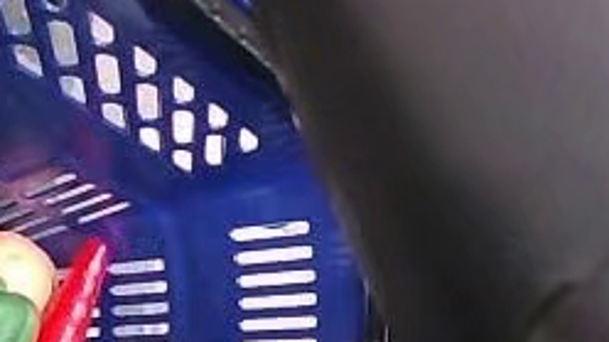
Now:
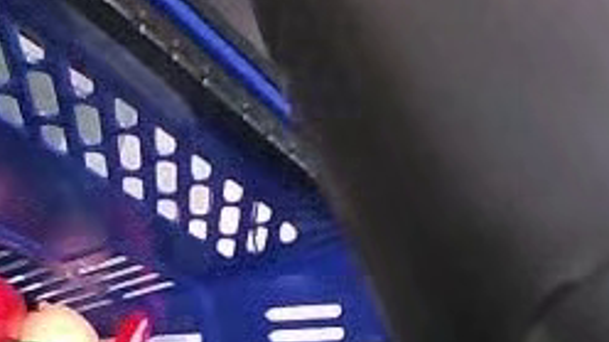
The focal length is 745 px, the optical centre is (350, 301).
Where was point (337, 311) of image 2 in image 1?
[305, 227]
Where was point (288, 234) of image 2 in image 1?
[248, 142]
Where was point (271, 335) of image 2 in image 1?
[237, 257]
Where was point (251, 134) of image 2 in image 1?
[198, 18]
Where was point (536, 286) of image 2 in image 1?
on the gripper
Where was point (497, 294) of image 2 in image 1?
on the gripper
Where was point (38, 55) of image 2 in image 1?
out of view
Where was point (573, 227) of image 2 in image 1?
on the gripper
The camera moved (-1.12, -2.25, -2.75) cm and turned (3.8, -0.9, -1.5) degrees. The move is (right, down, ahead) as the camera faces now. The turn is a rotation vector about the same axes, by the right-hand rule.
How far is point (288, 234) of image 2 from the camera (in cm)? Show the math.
In image 1: (248, 142)
Lens distortion: small
With the camera's turn undone = (248, 142) rotated by (-3.8, 0.9, 1.5) degrees = (265, 191)
Parallax in y = 191 - 234 = -43 px
Pixels from centre = 191 - 301 = -110 px
Depth = (focal length * move down - pixels from centre * move ahead) / parallax = (745 * (-2.25) - (-110) * (-2.75)) / (-43) = (-1676.25 - 302.5) / (-43) = -1978.75 / (-43) = 46.0 cm
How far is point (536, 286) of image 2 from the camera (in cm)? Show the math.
In image 1: it moves with the camera, so can't triangulate
Depth by eye ~ 5.5 cm
